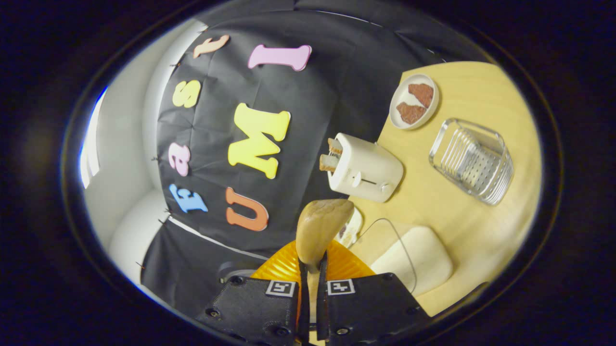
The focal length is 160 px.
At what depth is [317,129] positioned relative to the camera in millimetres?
612

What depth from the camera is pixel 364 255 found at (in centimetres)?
37.6

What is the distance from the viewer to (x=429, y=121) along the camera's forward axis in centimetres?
28.2

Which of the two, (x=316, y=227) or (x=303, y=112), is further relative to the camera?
(x=303, y=112)

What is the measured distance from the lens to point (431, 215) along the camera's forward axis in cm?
22.4

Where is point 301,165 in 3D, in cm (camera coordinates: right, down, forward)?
(-3.5, -5.7, 69.2)

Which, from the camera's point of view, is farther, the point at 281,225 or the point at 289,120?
the point at 281,225

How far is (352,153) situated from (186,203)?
112.7 centimetres

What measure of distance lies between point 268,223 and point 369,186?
0.68m

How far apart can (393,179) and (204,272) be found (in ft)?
4.67

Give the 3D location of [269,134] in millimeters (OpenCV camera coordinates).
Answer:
(-179, -216, 659)

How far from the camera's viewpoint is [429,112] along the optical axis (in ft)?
0.83

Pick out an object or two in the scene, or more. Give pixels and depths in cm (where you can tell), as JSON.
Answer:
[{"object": "plate", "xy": [414, 101], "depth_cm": 33.6}, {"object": "toaster", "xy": [364, 168], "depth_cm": 32.6}, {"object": "chopstick holder", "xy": [472, 160]}, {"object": "wooden spoon", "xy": [319, 227], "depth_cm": 9.7}]

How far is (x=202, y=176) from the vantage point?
0.77m

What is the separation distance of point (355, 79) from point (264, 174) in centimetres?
64.7

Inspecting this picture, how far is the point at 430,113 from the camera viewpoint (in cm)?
25.3

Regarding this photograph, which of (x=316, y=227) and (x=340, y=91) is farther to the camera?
(x=340, y=91)

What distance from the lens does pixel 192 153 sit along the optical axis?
73.1 cm
